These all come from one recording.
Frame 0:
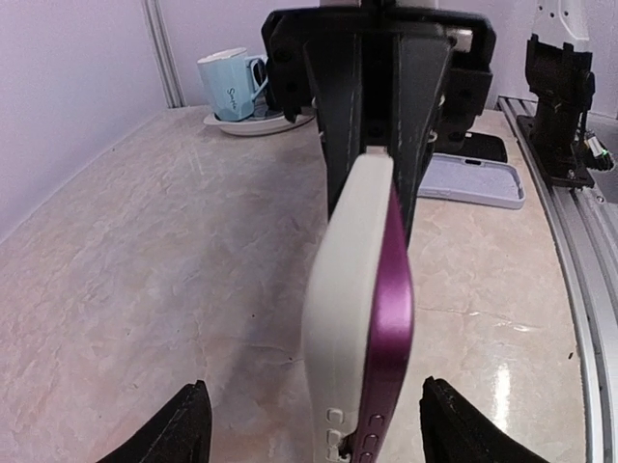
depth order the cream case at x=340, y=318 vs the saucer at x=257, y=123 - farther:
The saucer.
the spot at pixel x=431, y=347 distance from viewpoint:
205 mm.
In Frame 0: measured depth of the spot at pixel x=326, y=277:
61 mm.
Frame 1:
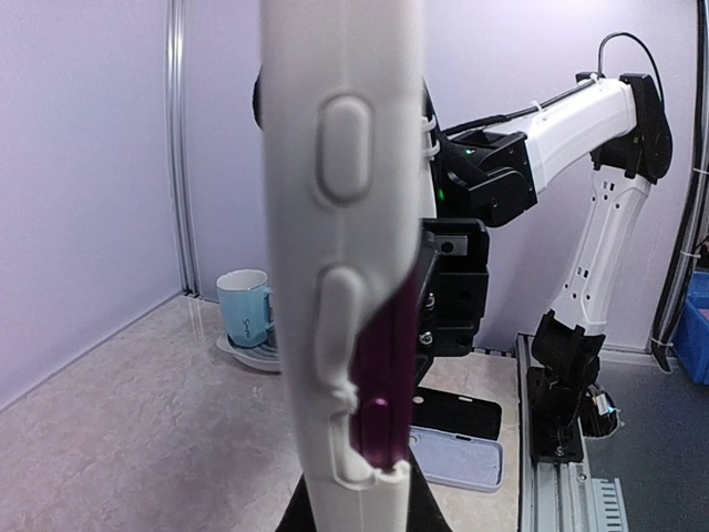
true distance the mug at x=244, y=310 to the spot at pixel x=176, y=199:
390 mm.
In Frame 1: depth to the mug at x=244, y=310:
580 mm.
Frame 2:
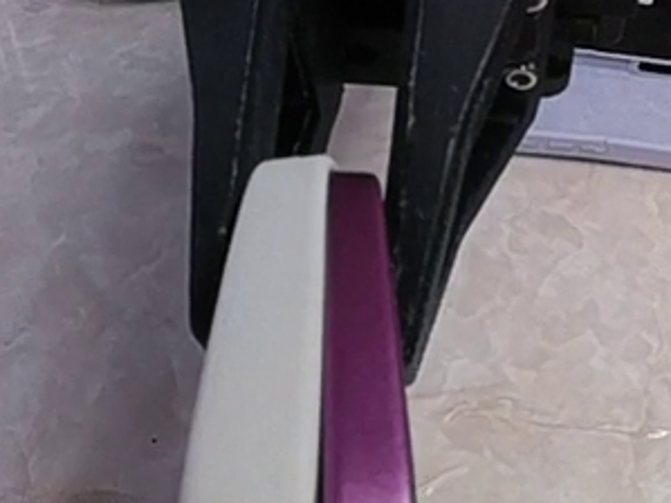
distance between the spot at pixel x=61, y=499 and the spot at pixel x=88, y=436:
25 mm.
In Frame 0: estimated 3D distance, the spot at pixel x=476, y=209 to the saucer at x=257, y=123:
322 mm.
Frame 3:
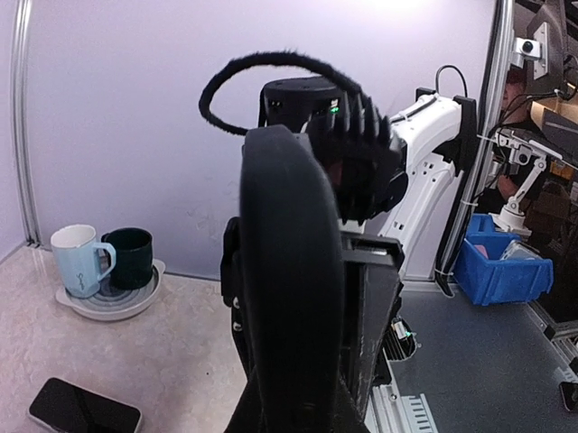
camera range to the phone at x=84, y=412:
280 mm.
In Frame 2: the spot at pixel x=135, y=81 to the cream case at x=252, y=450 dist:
374 mm.
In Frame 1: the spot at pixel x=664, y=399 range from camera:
465 mm.
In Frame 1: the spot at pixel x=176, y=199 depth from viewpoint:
808 mm.
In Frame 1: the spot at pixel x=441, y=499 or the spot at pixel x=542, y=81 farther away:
The spot at pixel x=542, y=81.
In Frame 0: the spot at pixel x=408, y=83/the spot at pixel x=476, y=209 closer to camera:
The spot at pixel x=408, y=83.
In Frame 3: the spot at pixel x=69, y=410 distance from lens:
274 mm.
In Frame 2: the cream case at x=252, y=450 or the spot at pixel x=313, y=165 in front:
The cream case at x=252, y=450.
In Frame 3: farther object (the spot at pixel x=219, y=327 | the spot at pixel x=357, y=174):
The spot at pixel x=219, y=327.
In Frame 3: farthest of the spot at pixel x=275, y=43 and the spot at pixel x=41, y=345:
The spot at pixel x=275, y=43.
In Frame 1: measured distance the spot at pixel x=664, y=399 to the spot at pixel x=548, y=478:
285 mm.
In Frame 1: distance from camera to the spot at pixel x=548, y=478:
374 mm.
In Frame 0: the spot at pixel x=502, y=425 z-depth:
154 mm.
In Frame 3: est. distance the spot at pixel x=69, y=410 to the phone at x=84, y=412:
20 mm.
